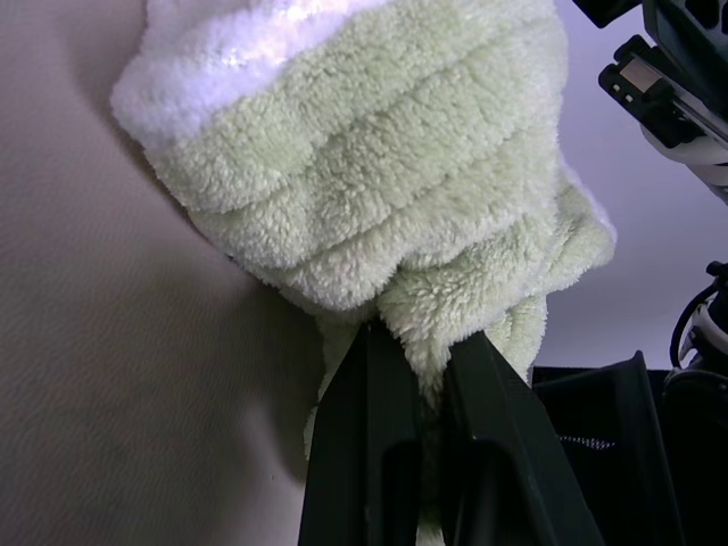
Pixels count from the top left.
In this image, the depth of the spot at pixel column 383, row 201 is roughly 6.5 centimeters.
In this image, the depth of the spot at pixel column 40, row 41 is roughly 6.6 centimeters.
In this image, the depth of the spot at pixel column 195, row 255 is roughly 7.5 centimeters.
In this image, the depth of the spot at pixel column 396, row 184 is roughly 6.4 centimeters.
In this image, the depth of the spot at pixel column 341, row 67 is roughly 6.1 centimeters.
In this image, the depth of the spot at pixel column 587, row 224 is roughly 10.5 centimeters.
